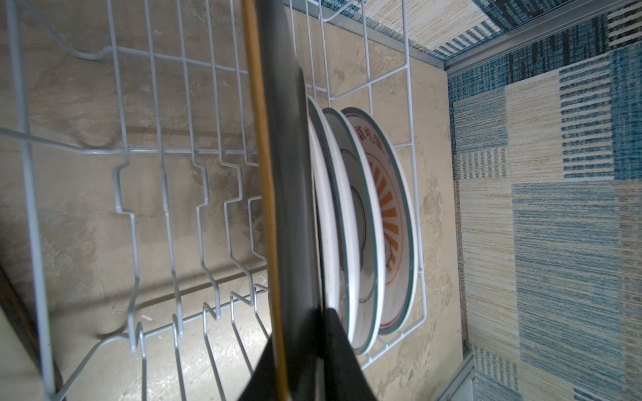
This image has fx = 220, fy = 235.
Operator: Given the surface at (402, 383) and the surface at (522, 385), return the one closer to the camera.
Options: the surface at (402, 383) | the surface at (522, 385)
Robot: the surface at (402, 383)
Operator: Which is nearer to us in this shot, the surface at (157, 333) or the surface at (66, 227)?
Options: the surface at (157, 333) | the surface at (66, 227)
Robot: the surface at (66, 227)
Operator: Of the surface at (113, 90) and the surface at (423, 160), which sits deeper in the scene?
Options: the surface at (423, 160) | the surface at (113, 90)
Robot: the surface at (423, 160)
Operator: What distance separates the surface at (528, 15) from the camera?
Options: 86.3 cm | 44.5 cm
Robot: 44.5 cm
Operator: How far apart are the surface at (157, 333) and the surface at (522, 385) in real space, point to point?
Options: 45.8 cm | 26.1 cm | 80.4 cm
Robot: 80.4 cm
